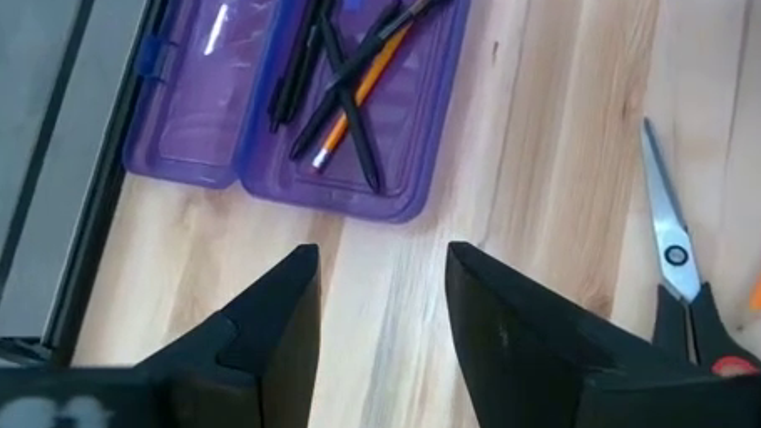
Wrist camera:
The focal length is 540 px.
**Suppose the image is mirrored top-to-bottom; is the scissor blade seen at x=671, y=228 then positioned lower in it than the scissors?**
Yes.

**Say someone nudges the scissors straight away from the middle of the picture. Would it slide left or right?**
Right.

**Going to the scissors and then back again, does the gripper move leftward first, in the camera's view?**
No.

